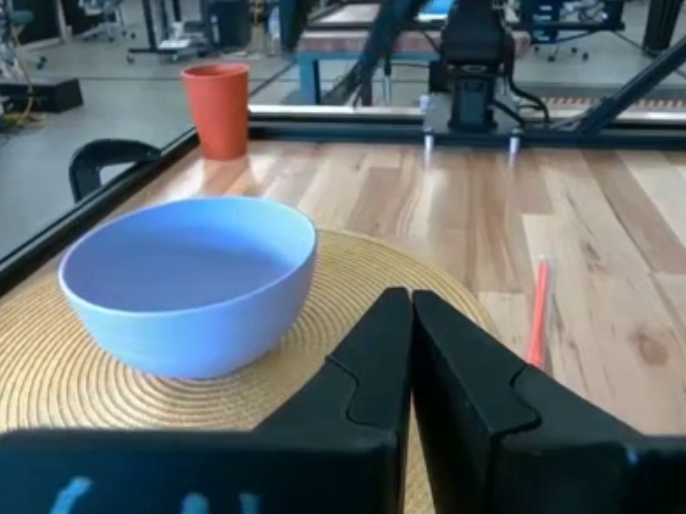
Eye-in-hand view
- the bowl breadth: 13.6 cm.
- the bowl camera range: 39.8 cm.
